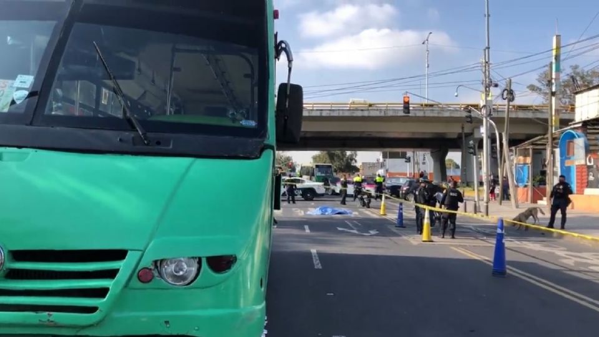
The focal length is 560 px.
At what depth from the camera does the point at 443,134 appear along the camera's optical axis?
53.8 meters

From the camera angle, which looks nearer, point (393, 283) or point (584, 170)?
point (393, 283)

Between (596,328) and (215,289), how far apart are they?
539cm

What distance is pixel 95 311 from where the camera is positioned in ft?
9.69

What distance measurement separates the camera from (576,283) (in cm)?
960

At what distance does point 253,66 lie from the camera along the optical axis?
4281 mm

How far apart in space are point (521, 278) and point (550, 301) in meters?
1.81

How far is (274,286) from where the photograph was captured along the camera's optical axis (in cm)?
858

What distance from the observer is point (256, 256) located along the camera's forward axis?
334cm

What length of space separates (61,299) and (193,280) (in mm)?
687

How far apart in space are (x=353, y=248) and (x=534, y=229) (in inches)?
372

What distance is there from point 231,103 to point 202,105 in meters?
0.24

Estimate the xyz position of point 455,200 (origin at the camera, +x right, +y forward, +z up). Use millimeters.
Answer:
(4380, 15844, -886)

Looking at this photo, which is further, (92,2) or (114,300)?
(92,2)

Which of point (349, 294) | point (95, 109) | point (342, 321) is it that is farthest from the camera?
point (349, 294)

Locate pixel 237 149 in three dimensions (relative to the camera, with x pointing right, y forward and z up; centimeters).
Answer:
(-41, 369, 12)

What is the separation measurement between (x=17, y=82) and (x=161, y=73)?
964 millimetres

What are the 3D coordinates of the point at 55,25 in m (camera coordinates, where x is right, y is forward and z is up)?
(-1.75, 4.04, 1.02)

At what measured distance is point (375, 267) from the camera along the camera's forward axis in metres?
10.6

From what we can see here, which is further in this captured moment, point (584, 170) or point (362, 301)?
point (584, 170)

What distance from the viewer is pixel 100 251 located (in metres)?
3.03

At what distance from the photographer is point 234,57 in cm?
429

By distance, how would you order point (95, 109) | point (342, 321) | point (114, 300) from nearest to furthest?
1. point (114, 300)
2. point (95, 109)
3. point (342, 321)
